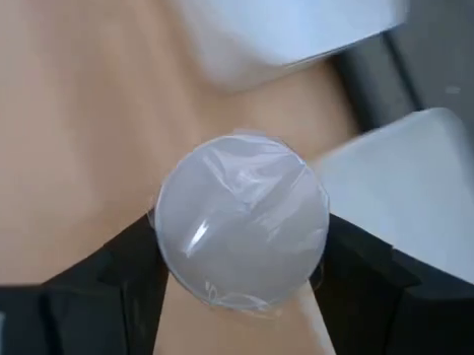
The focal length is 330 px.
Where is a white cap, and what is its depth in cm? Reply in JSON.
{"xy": [243, 222], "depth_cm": 8.2}
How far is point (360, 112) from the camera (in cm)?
32.6
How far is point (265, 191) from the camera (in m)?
0.08
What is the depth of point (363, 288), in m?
0.07
